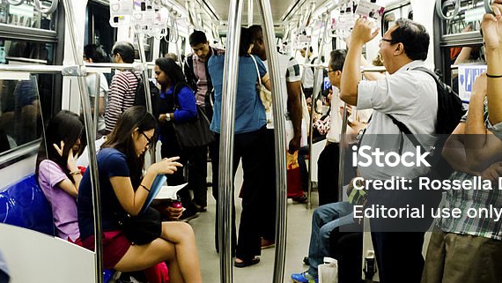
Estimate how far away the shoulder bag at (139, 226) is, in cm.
281.8
